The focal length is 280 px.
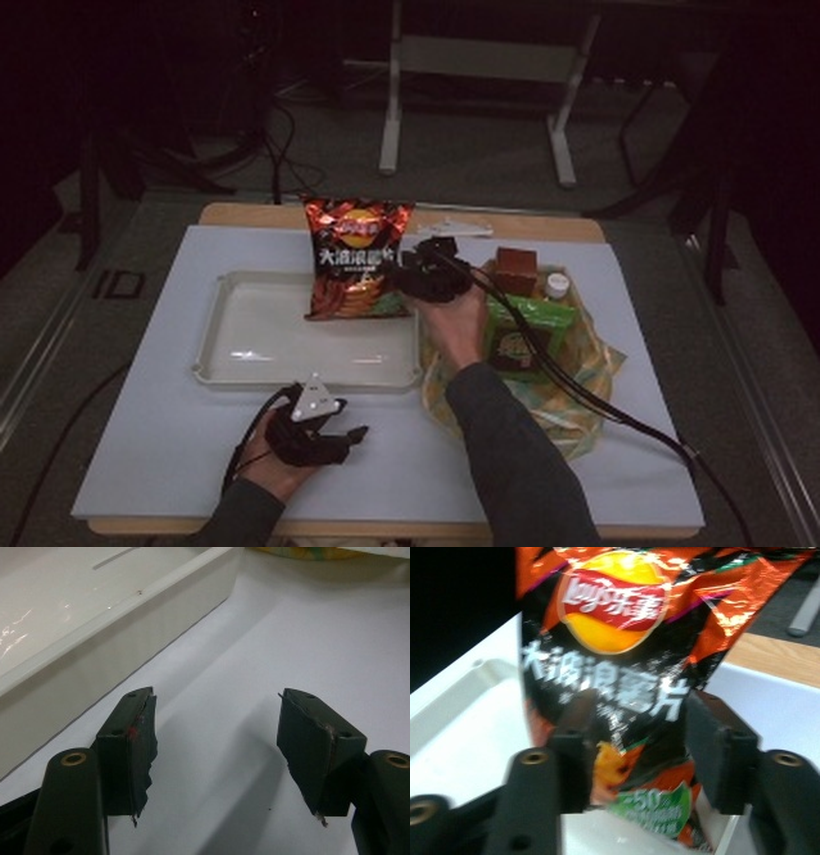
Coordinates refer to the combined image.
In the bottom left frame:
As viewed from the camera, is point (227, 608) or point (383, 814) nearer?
point (383, 814)

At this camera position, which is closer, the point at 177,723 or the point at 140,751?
the point at 140,751

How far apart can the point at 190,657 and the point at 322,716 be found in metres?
0.074

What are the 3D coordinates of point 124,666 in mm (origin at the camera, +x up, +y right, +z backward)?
(14, -33, -114)

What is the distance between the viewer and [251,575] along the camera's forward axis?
170 millimetres

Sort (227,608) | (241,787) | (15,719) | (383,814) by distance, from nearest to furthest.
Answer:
(383,814) < (15,719) < (241,787) < (227,608)

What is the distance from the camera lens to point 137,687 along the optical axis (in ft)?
0.400

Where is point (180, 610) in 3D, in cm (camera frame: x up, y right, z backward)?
(3.9, -1.1, -11.9)

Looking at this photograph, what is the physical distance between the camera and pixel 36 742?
3.86 inches

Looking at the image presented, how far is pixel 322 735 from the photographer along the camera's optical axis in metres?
0.071

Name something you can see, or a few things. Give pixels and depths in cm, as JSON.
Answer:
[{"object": "tray wall", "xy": [81, 669], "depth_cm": 9.2}]

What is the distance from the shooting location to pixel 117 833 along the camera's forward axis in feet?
0.300

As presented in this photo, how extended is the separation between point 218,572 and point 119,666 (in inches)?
2.41

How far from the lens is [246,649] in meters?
0.140

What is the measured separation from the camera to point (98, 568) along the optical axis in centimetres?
15.8

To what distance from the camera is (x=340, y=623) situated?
0.156 meters

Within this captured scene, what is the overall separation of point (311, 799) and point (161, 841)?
5.0 cm

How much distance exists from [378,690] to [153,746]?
110mm
